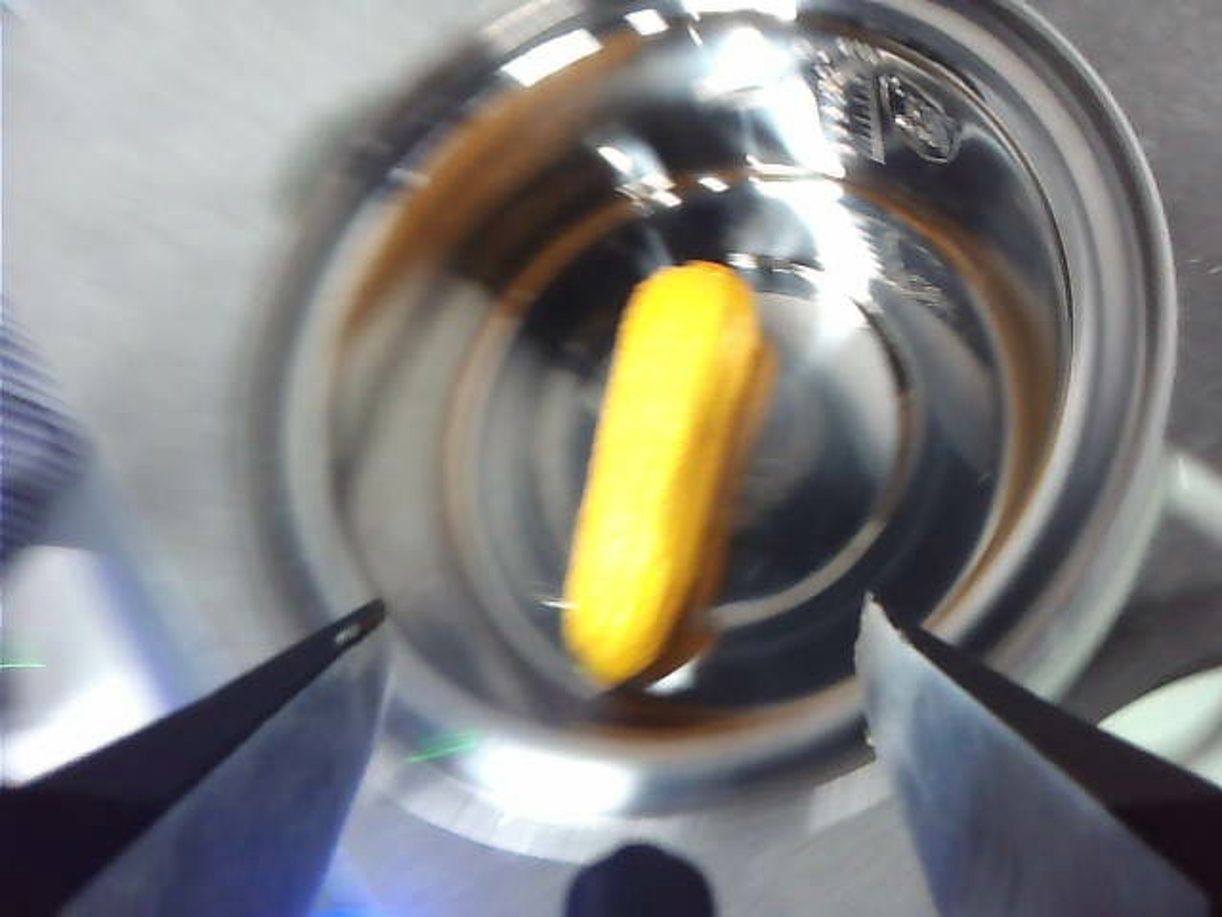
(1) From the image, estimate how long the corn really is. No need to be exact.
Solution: Roughly 5 in.
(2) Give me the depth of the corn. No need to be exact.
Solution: Roughly 9 in.
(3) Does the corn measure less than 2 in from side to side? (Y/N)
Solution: Y.
